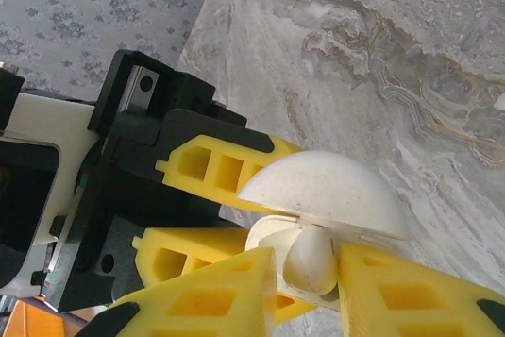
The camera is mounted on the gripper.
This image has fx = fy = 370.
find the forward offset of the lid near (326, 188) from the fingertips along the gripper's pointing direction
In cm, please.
0.7 cm.
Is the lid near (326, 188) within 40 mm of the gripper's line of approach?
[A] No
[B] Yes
B
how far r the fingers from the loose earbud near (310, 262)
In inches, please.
0.3 in.
